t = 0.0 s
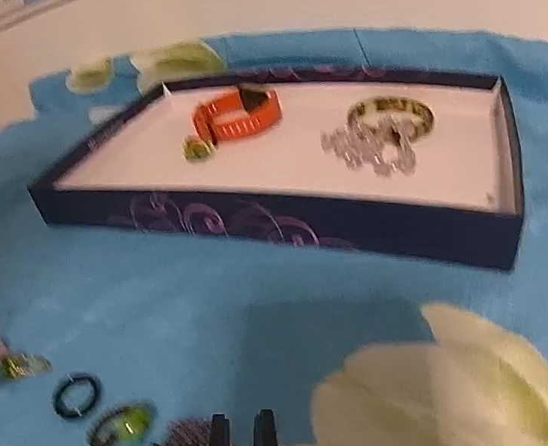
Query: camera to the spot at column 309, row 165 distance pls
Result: 0.296 m.
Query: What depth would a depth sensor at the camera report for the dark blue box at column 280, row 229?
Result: 0.230 m.
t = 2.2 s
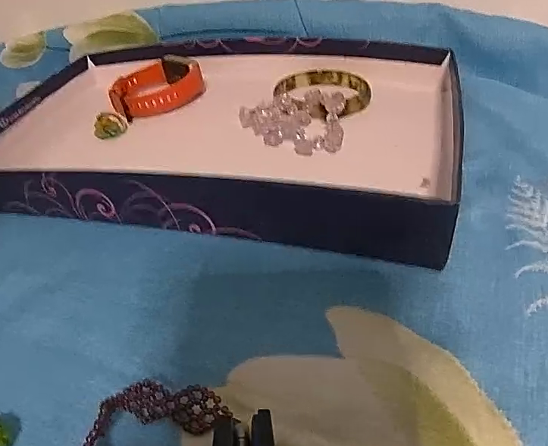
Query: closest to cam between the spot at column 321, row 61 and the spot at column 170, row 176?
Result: The spot at column 170, row 176.
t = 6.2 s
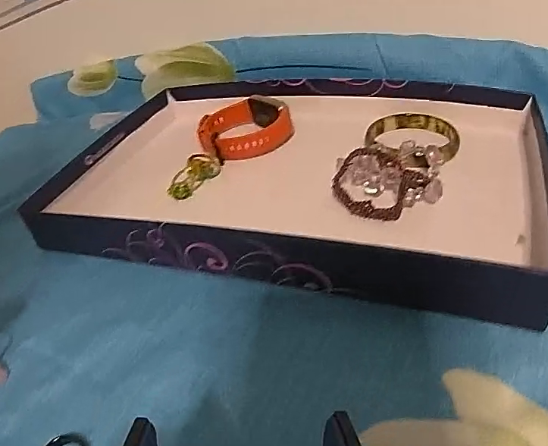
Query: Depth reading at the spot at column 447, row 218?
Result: 0.232 m.
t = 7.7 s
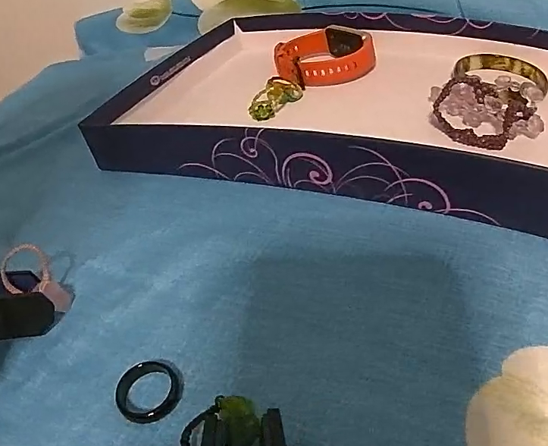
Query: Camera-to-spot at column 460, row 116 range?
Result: 0.226 m.
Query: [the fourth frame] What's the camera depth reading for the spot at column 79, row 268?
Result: 0.199 m.
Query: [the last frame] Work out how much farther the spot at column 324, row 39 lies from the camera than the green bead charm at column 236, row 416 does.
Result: 0.211 m.
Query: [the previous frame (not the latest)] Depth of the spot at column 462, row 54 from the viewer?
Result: 0.348 m.
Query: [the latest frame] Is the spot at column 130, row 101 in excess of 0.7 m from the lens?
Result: No.
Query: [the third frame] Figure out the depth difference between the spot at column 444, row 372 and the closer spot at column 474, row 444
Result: 0.028 m.
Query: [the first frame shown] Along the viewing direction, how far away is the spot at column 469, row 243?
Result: 0.192 m.
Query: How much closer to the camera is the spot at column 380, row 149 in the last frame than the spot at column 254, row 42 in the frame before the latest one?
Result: 0.258 m.
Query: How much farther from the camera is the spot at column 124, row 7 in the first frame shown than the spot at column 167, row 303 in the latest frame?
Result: 0.326 m.
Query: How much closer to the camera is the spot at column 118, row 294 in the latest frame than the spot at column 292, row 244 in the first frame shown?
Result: 0.054 m.
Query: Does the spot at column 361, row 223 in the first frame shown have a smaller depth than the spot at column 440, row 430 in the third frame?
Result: No.
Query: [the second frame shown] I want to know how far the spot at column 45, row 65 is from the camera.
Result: 0.481 m.
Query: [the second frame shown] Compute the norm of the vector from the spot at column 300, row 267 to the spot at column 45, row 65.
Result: 0.459 m.
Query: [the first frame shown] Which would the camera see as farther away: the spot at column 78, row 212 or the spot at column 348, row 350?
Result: The spot at column 78, row 212.
